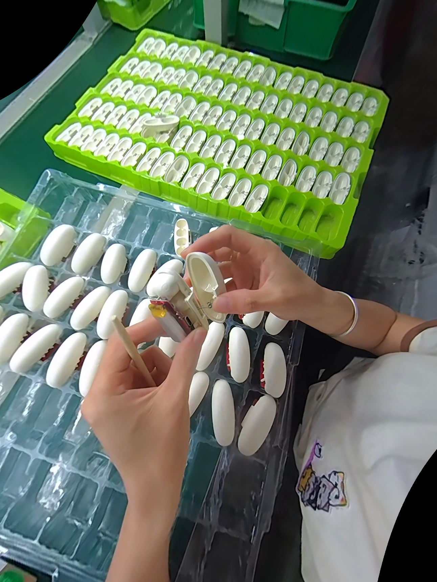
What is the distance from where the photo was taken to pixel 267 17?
0.429 meters

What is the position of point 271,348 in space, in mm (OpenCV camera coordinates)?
(72, 77, 258)

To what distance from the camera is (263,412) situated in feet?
0.770

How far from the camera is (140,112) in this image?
0.395 meters

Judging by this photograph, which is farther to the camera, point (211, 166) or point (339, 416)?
point (211, 166)

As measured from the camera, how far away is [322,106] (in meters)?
0.386

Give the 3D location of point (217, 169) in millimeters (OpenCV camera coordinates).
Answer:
(-2, -222, 348)

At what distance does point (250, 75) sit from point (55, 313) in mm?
613

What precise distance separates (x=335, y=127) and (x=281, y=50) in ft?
0.944

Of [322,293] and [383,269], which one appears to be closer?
[322,293]

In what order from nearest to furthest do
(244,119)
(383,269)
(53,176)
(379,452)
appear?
1. (379,452)
2. (53,176)
3. (244,119)
4. (383,269)

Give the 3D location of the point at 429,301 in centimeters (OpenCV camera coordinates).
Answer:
(70.6, 3.7, 63.9)

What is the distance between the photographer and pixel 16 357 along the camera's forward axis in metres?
0.240

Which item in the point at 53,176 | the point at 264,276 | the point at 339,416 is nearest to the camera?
the point at 264,276

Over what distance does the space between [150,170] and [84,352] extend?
0.324 m

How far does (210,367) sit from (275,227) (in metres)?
0.232

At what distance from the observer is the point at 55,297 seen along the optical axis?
267 mm

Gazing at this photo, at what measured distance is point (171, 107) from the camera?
0.396 metres

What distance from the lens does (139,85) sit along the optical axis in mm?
416

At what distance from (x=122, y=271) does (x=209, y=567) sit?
0.382 metres

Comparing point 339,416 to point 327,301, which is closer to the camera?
point 327,301

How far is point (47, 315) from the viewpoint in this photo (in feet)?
0.884

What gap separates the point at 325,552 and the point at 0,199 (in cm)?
62.1
